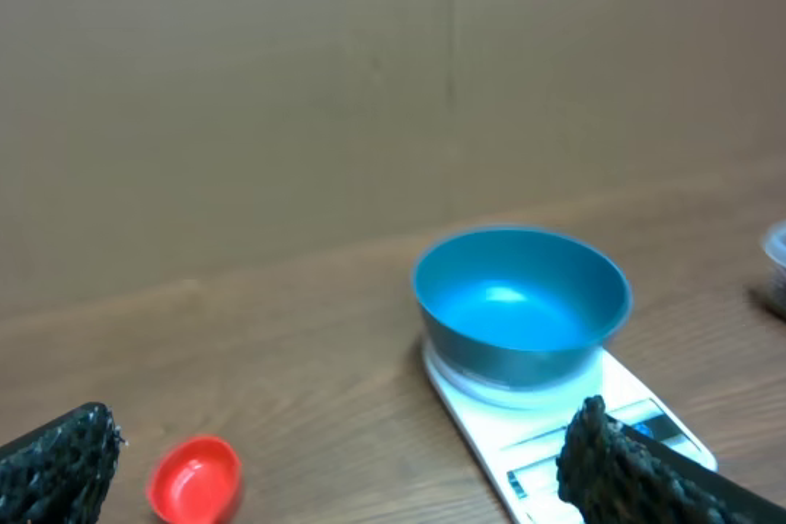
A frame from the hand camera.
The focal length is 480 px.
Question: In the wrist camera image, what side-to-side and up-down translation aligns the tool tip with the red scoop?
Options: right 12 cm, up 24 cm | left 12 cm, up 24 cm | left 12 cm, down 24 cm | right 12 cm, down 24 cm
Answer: left 12 cm, down 24 cm

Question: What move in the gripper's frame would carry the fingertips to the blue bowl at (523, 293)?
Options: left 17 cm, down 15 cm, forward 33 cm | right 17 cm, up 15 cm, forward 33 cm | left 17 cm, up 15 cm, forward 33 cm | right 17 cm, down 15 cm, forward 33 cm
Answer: right 17 cm, down 15 cm, forward 33 cm

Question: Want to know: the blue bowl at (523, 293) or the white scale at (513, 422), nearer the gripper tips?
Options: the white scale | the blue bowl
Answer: the white scale

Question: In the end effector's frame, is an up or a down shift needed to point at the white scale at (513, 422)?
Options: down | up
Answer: down

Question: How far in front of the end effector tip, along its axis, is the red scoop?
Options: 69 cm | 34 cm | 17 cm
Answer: 17 cm

